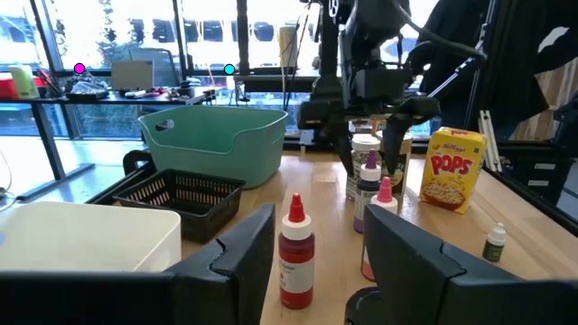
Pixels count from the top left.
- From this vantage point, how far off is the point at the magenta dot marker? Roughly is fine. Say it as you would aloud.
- Twelve feet
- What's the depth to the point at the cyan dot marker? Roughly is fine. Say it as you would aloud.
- Eleven feet
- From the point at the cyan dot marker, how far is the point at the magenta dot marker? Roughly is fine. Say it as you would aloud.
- Six feet
